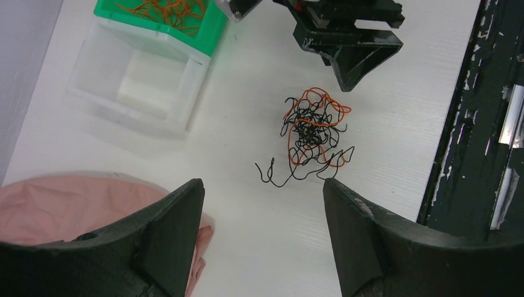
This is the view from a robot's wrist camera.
what sideways move puts the gripper in line with the translucent white plastic bin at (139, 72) in cm? -> Left: 21.2 cm.
What is the remaining forward travel for the fingers to reach the translucent white plastic bin in cm? -> Roughly 31.0 cm.
